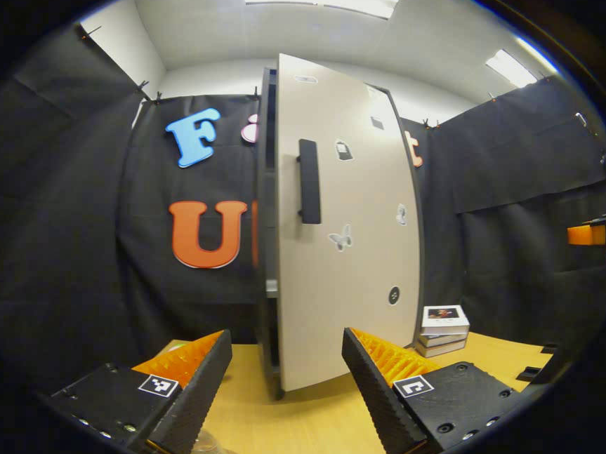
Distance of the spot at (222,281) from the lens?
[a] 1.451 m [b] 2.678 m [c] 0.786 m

[c]

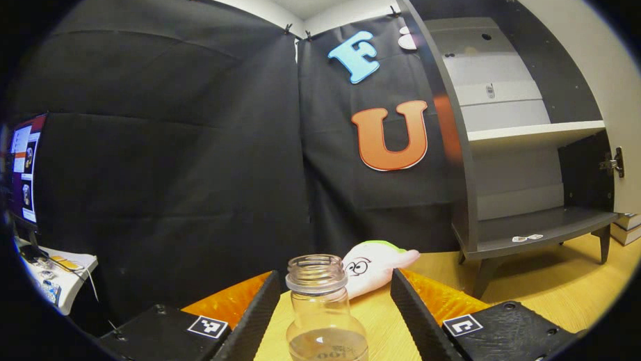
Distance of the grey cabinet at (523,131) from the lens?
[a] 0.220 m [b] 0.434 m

[a]

